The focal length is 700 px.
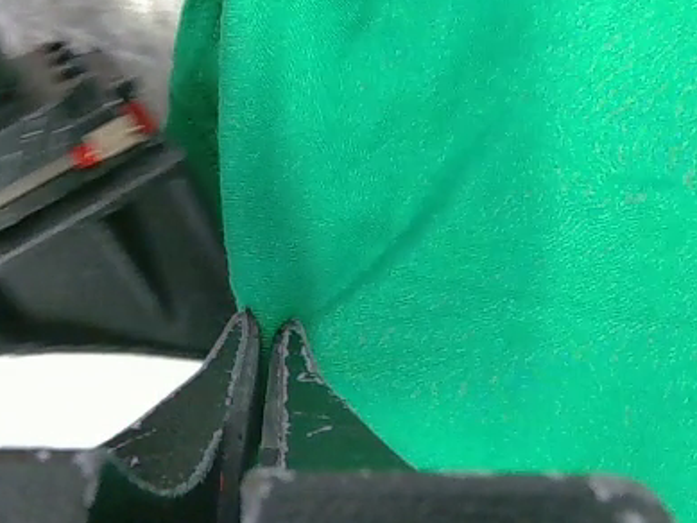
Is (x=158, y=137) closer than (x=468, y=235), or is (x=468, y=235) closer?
(x=158, y=137)

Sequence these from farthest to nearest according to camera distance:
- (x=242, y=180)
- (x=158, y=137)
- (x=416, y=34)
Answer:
1. (x=416, y=34)
2. (x=242, y=180)
3. (x=158, y=137)

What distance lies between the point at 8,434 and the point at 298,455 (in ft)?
0.657

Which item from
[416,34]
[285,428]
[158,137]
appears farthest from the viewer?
[416,34]

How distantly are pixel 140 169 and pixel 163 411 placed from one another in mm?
82

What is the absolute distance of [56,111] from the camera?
14.0 centimetres

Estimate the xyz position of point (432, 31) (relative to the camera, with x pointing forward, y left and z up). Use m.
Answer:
(0.220, -0.026, 0.072)

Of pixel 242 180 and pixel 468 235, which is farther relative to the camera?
pixel 468 235

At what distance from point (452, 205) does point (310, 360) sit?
12.1cm

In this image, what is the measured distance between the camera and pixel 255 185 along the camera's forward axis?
185 millimetres

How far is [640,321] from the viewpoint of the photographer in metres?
0.235

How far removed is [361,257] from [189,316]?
0.193 feet

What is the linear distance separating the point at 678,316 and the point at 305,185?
0.131m

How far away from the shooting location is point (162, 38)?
0.225 meters

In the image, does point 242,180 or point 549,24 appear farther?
point 549,24

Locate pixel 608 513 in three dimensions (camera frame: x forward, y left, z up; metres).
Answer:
(0.034, -0.012, -0.012)

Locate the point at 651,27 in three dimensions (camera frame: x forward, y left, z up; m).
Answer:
(0.222, -0.094, 0.073)

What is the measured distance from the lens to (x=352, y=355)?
22.3 centimetres

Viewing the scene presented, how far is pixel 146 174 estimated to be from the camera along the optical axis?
0.521ft

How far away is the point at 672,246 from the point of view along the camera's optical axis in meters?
0.233

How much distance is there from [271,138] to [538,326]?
108 millimetres

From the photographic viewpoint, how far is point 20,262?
6.07 inches

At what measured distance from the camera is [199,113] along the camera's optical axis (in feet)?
0.693
